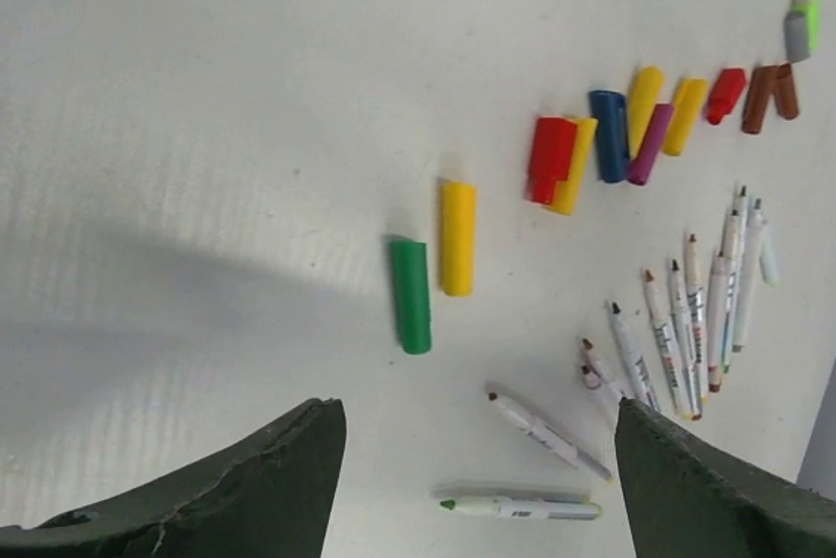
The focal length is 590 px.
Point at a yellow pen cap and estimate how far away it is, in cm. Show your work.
Pixel: (567, 191)
Edges: (559, 213), (586, 117)
Apparent span = √((586 - 559)² + (213 - 117)²) = 100 px
Physical span ≈ 4.1 cm
Distance from the camera = focal length · physical span / apparent span = 590 · 4.1 / 100 = 24.2 cm
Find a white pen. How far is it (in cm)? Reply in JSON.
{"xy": [513, 411], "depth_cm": 26.6}
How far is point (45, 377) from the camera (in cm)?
13.9
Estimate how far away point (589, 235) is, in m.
0.28
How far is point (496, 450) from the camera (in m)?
0.27
